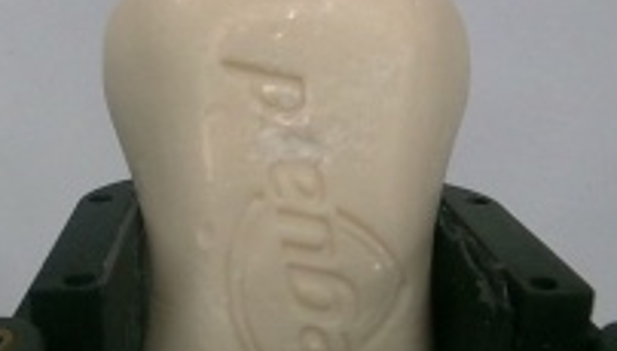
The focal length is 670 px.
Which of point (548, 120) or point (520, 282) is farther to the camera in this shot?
point (548, 120)

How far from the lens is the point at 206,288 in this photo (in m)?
0.073

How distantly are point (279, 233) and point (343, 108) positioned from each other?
0.051 ft

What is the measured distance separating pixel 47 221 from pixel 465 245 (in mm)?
155

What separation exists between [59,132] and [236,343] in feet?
0.525

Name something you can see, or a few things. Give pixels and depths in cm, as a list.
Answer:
- cream soap bar [288, 282]: 7.4 cm

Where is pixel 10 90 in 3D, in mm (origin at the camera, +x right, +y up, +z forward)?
(-98, 28, 213)

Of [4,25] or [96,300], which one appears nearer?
[96,300]

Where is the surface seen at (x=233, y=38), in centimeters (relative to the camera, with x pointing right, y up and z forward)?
(-0.9, 1.5, 7.5)

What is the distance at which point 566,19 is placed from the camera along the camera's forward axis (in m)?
0.242

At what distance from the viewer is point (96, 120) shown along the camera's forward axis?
21.4 centimetres

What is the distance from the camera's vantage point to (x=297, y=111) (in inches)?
2.96

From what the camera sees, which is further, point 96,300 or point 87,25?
point 87,25

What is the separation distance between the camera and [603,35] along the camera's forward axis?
0.242 m

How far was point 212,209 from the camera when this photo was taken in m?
0.074

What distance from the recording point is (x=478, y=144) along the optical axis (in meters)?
0.227

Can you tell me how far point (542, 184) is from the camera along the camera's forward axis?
226mm
